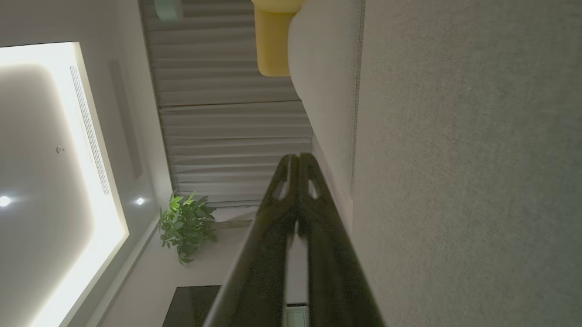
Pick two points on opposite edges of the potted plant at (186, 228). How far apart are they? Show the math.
Real size ≈ 79.3 cm
Edges: (185, 196), (189, 262)
Apparent size = sqrt((189 - 185)^2 + (262 - 196)^2) = 66 px
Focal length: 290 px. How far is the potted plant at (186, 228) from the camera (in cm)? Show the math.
Distance = focal length * real size / apparent size = 290 * 79.3 / 66 = 348.4 cm
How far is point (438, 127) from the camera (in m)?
0.195
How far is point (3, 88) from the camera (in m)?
1.955
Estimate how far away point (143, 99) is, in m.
3.688
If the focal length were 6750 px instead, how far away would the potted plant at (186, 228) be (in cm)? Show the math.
Distance = focal length * real size / apparent size = 6750 * 79.3 / 66 = 8110.2 cm
